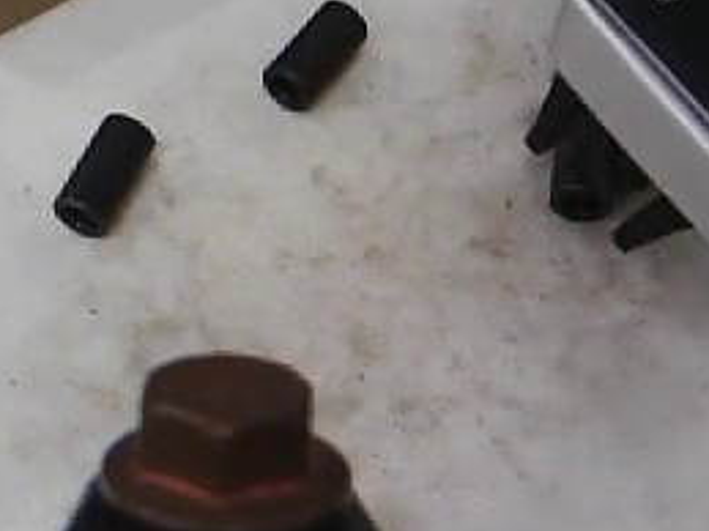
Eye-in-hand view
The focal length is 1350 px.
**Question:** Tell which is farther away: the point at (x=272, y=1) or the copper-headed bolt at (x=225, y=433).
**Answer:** point at (x=272, y=1)

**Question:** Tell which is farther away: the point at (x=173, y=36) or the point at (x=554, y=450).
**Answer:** point at (x=173, y=36)

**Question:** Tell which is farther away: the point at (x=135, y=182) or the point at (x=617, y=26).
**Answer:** point at (x=135, y=182)

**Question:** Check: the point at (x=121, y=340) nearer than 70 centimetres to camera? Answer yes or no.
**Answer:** Yes.

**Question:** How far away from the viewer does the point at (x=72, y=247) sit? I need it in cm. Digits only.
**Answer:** 38.5

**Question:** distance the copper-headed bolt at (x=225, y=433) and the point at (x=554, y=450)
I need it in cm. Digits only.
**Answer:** 27.6

